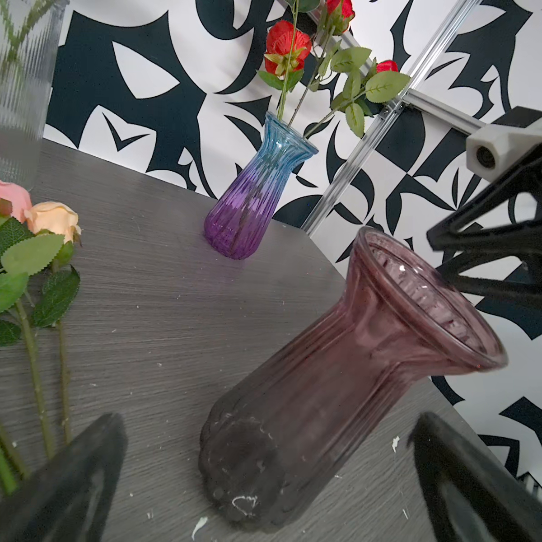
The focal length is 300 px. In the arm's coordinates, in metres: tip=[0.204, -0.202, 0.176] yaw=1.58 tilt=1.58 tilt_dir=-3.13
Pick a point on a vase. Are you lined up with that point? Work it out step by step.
Vase: at (336, 385)
Going straight down, the gripper lands: below the picture
Error right in the picture ≈ 0.069 m
Error up in the picture ≈ 0.069 m
Picture right, in the arm's axes = (cos(yaw), sin(yaw)) = (cos(1.58), sin(1.58)) = (-0.009, 1.000)
Picture up, in the arm's axes = (-sin(yaw), cos(yaw)) = (-1.000, -0.009)
Move = error right · picture right + error up · picture up = 0.069 · (-0.009, 1.000) + 0.069 · (-1.000, -0.009) = (-0.070, 0.068) m
New position = tip + move = (0.204, -0.202) + (-0.070, 0.068) = (0.134, -0.134) m
Length of the move = √((-0.070)² + 0.068²) = 0.098 m
Lined up (within 0.02 m)? 0.098 ≥ 0.02, so no
